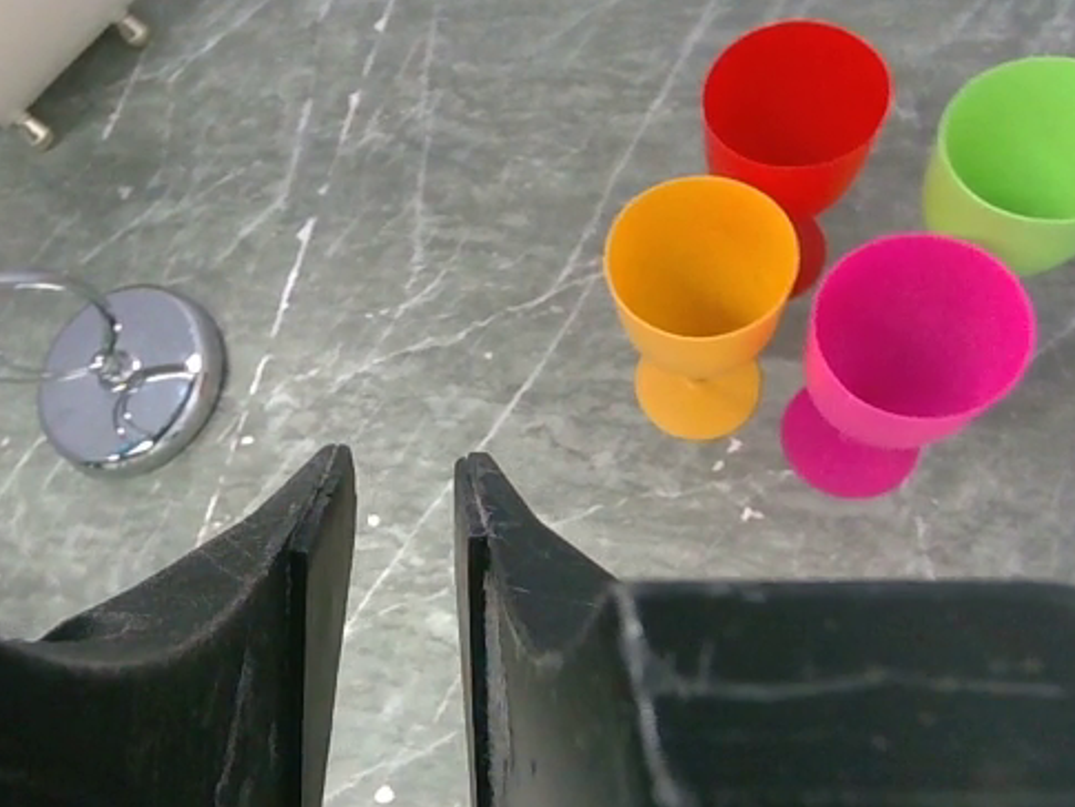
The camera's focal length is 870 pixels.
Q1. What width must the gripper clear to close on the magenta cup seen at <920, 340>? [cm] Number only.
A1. 8.0

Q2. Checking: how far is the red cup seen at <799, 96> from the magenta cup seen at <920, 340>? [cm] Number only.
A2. 13.9

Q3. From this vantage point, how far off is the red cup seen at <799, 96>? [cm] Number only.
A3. 45.0

